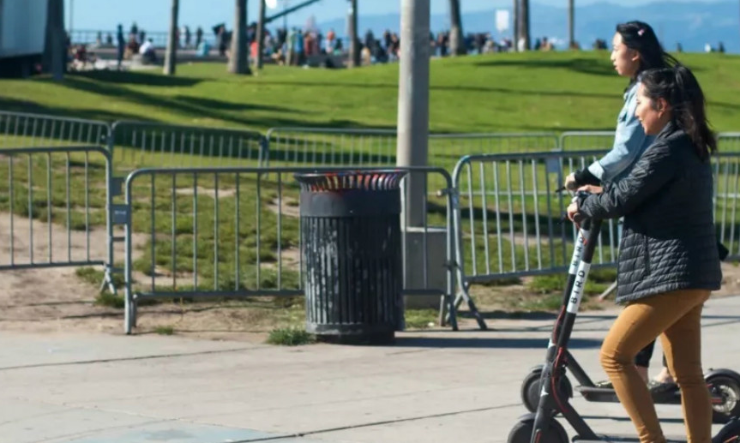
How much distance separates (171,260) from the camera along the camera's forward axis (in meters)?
12.7

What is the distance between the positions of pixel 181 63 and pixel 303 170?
50.4m

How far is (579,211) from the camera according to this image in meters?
6.30

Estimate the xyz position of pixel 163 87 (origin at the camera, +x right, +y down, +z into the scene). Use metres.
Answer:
(-5.40, -3.50, 38.57)

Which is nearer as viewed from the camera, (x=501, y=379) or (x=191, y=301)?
(x=501, y=379)

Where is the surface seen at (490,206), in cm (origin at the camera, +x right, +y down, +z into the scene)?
(134, -17, 1623)

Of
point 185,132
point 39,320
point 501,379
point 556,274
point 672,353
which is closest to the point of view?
point 672,353

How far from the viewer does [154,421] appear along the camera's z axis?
25.3 feet

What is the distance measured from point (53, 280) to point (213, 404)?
464 centimetres

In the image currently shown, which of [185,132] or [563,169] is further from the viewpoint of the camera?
[185,132]

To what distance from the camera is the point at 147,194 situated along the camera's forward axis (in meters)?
16.4

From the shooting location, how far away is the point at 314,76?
4624 cm

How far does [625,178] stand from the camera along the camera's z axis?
20.1 ft

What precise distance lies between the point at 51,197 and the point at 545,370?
8470 millimetres

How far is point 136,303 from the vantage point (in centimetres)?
1124

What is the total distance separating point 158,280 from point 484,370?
406 centimetres

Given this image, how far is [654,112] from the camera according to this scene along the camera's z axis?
601cm

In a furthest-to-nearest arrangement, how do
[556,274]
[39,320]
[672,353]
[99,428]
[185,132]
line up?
[185,132] > [556,274] > [39,320] > [99,428] > [672,353]

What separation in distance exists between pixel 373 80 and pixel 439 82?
213 cm

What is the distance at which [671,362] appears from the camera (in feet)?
20.2

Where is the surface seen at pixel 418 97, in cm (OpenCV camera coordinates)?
(38, -98, 1152)

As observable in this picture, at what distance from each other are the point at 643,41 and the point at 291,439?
8.55 feet

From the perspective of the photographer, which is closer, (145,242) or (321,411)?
(321,411)
